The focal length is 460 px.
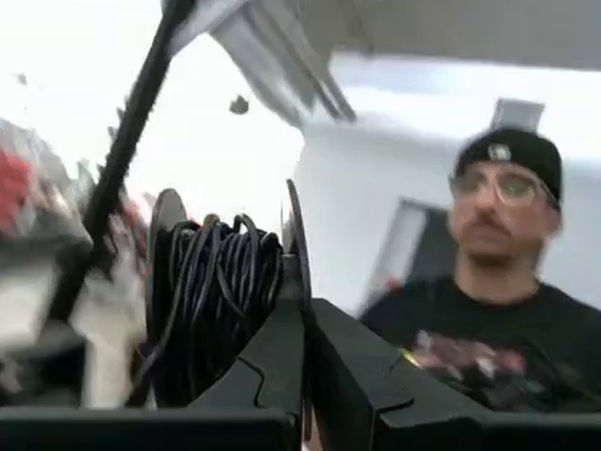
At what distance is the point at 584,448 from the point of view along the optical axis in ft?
0.120

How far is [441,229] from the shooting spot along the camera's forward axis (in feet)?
10.985

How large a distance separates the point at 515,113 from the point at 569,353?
2971 mm

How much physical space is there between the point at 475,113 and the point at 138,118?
10.528 ft

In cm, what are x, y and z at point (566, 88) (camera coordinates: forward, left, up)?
(317.1, -171.7, 88.5)

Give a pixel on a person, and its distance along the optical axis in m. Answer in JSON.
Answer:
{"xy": [505, 306], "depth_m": 0.724}

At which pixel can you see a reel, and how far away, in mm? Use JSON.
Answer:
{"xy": [216, 306], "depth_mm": 112}

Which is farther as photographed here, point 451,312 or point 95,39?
point 95,39

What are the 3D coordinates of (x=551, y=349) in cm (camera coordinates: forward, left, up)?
(66.5, -34.7, -17.2)

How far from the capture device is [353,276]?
11.382ft

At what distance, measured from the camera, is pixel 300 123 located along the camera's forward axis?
3.892 meters

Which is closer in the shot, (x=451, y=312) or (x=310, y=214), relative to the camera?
(x=451, y=312)

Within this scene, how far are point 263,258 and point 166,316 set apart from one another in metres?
0.028

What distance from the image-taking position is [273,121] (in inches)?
159.61

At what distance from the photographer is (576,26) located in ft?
9.211

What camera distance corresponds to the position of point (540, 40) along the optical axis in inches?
117.89

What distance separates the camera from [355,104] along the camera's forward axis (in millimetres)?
3738

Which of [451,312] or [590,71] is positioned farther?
[590,71]

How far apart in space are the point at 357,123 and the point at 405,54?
0.607 meters
